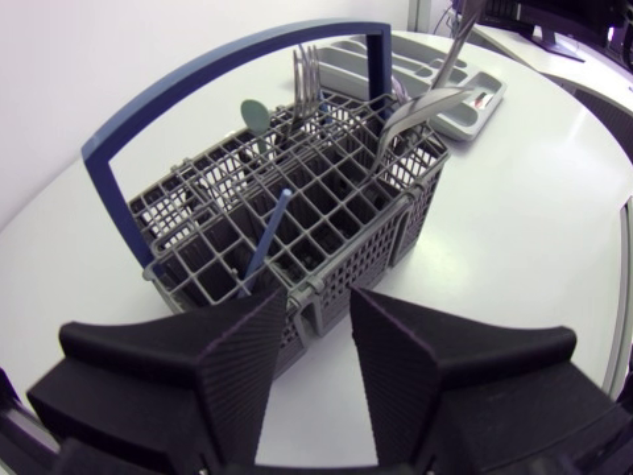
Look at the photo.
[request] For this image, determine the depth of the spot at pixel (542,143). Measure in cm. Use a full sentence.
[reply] From the lens, the spot at pixel (542,143) is about 40.7 centimetres away.
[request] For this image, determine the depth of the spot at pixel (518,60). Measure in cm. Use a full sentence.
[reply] From the lens, the spot at pixel (518,60) is about 70.9 centimetres away.
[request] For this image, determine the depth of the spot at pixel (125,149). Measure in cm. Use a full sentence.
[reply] From the lens, the spot at pixel (125,149) is about 44.9 centimetres away.
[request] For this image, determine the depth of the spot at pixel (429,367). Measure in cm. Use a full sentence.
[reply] From the lens, the spot at pixel (429,367) is about 4.3 centimetres away.
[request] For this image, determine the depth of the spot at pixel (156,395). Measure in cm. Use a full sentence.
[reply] From the lens, the spot at pixel (156,395) is about 3.7 centimetres away.
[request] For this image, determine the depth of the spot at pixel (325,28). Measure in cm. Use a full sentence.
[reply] From the lens, the spot at pixel (325,28) is about 13.6 centimetres away.
